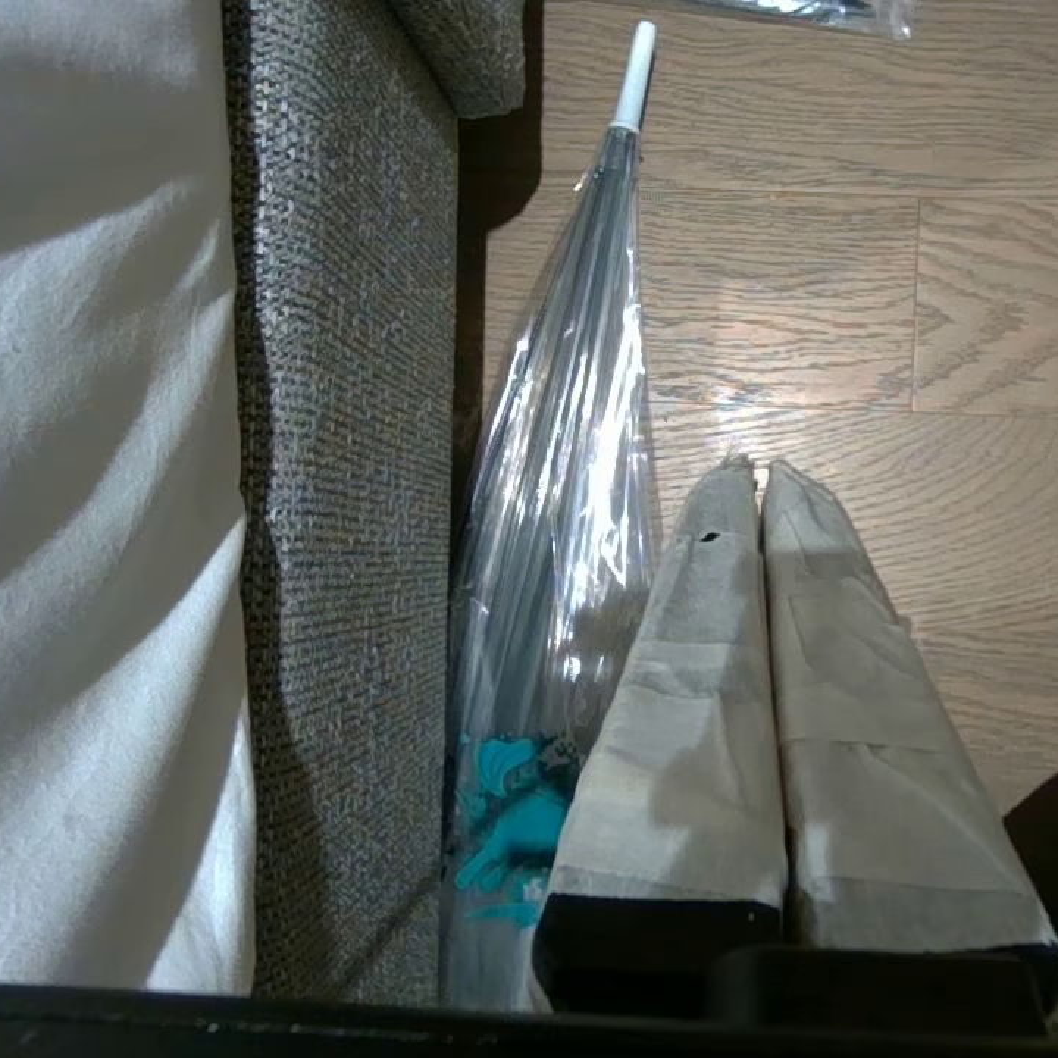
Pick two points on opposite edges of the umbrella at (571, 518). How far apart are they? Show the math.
Real span ~ 10.8 cm
Edge pixels: (472, 498), (653, 535)
Apparent span = sqrt((653 - 472)**2 + (535 - 498)**2) = 185 px
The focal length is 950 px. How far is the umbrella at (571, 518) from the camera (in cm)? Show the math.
Distance from the camera = focal length * real span / apparent span = 950 * 10.8 / 185 = 55.5 cm
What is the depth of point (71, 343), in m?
0.187
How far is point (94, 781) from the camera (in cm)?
19.6
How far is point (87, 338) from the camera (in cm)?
19.2
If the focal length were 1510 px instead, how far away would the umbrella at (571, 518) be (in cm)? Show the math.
Distance from the camera = focal length * real span / apparent span = 1510 * 10.8 / 185 = 88.2 cm
